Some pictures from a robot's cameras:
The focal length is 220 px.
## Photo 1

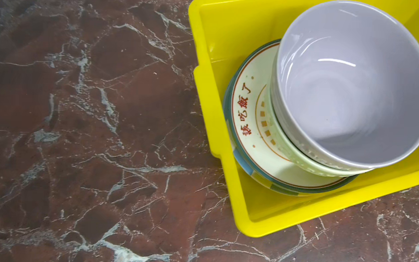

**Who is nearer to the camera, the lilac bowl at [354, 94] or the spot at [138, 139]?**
the lilac bowl at [354, 94]

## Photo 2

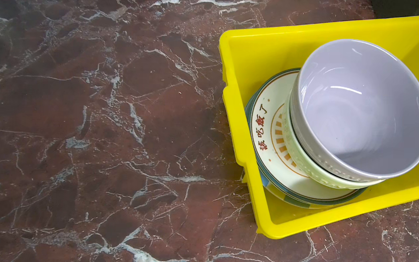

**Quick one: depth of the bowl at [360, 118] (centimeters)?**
about 27.1 cm

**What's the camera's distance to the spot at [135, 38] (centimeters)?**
about 43.0 cm

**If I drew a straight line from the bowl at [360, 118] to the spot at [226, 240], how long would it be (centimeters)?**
about 23.5 cm

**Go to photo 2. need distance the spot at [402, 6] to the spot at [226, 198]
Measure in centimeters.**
about 45.0 cm

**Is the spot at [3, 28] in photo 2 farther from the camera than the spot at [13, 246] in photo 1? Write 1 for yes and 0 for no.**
1

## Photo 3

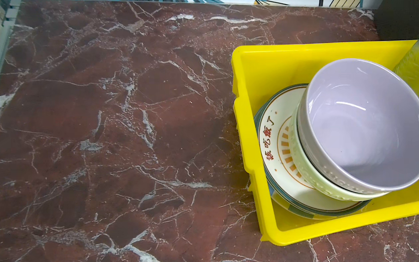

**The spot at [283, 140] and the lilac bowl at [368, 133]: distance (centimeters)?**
about 11.7 cm

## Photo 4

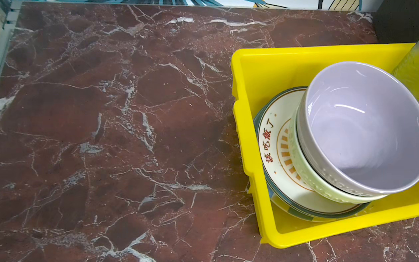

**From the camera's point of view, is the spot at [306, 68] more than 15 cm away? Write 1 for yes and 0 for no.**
1

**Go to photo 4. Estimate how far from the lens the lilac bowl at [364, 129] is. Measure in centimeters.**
about 28.1 cm

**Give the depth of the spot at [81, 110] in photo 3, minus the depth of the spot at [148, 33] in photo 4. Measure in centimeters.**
-7.8 cm

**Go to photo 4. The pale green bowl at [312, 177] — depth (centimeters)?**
about 24.3 cm

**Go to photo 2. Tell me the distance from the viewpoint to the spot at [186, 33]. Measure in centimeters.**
about 43.5 cm

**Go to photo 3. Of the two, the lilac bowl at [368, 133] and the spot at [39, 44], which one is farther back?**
the spot at [39, 44]

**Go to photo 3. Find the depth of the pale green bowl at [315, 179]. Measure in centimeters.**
about 24.2 cm

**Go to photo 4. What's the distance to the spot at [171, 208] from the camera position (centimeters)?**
about 32.1 cm

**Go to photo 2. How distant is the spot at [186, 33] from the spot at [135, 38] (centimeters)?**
about 8.8 cm

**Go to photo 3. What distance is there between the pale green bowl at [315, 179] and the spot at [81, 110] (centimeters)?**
about 36.1 cm

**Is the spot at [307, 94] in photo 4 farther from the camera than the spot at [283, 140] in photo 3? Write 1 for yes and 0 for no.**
0

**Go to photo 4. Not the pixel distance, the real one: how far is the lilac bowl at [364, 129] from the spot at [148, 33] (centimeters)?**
about 41.1 cm

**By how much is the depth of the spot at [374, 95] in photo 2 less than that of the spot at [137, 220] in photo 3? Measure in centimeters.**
5.0 cm

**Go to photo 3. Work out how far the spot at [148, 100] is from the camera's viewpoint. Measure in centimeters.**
about 39.9 cm

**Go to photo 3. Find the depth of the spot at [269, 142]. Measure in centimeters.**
about 32.4 cm

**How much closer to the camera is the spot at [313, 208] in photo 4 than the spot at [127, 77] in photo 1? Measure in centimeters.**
8.2 cm

